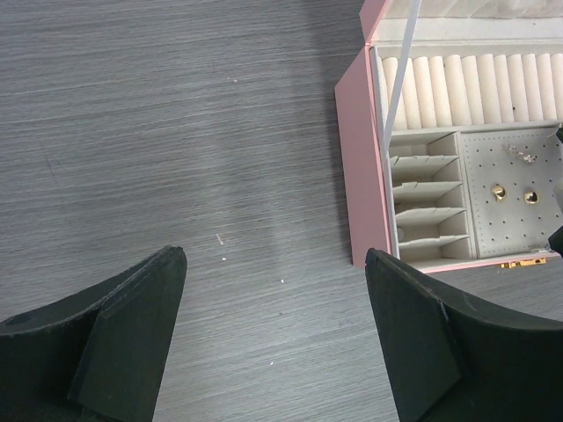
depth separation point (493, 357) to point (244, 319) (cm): 24.3
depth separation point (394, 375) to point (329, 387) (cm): 19.9
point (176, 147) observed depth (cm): 30.3
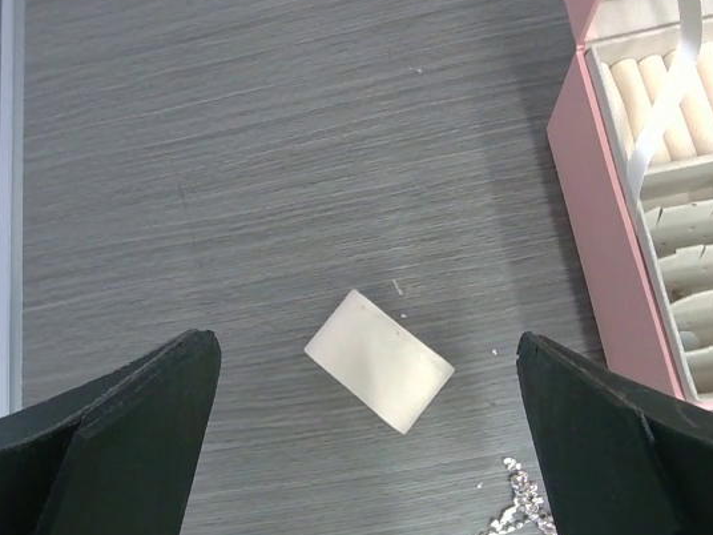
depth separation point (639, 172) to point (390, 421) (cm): 4.9
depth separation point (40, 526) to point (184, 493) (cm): 5.2
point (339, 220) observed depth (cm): 32.6
